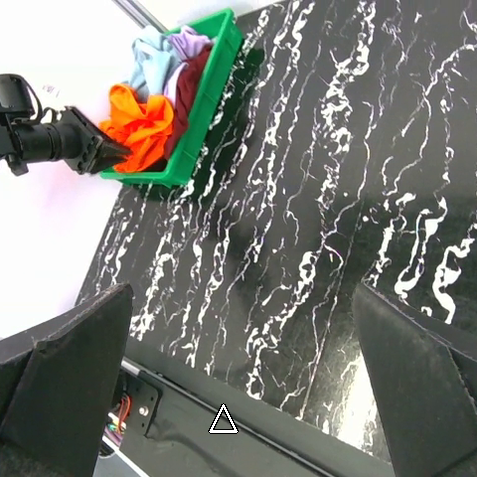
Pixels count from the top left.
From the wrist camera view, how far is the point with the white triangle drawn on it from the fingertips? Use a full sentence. Distance from the claw tips to the point with the white triangle drawn on it is estimated at 42.7 centimeters.
